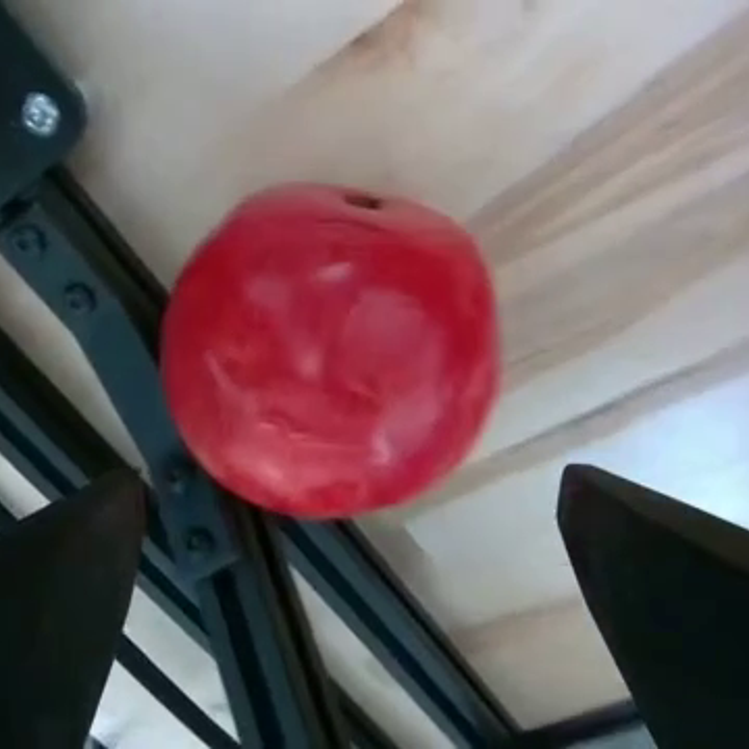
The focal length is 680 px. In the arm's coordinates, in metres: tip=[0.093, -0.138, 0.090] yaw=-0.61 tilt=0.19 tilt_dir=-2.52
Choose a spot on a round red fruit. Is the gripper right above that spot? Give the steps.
Round red fruit: pixel (329, 352)
Spot straight below the gripper: (349, 374)
Gap right in the picture ~ -0.004 m
Gap up in the picture ~ 0.004 m
Picture right, in the arm's axes = (cos(yaw), sin(yaw)) = (cos(-0.61), sin(-0.61)) = (0.820, -0.573)
Picture up, in the arm's axes = (-sin(yaw), cos(yaw)) = (0.573, 0.820)
Move = gap right * picture right + gap up * picture up = -0.004 * (0.820, -0.573) + 0.004 * (0.573, 0.820) = (-0.001, 0.006) m
New position = tip + move = (0.093, -0.138) + (-0.001, 0.006) = (0.092, -0.132) m
Distance to move = sqrt((-0.001)**2 + 0.006**2) = 0.006 m
Lined up (within 0.02 m)? 0.006 < 0.02, so yes
